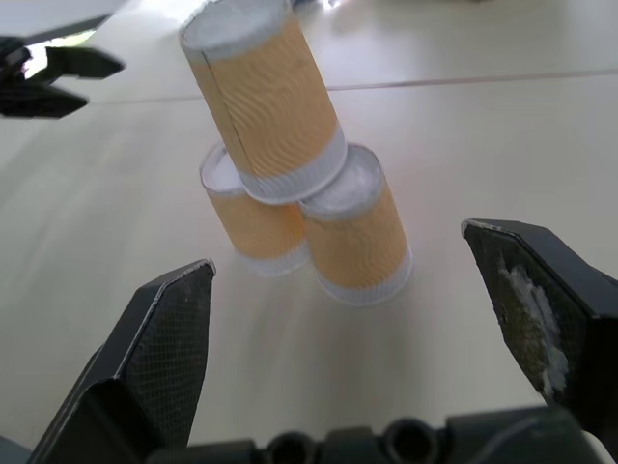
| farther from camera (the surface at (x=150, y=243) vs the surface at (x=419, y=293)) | The surface at (x=150, y=243). |
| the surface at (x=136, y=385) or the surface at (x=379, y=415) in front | The surface at (x=136, y=385). |
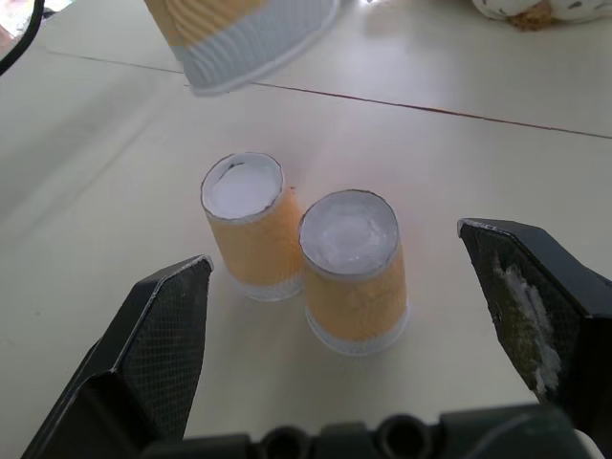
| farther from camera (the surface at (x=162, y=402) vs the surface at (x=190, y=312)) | The surface at (x=190, y=312). |
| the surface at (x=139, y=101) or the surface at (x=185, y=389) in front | The surface at (x=185, y=389). |
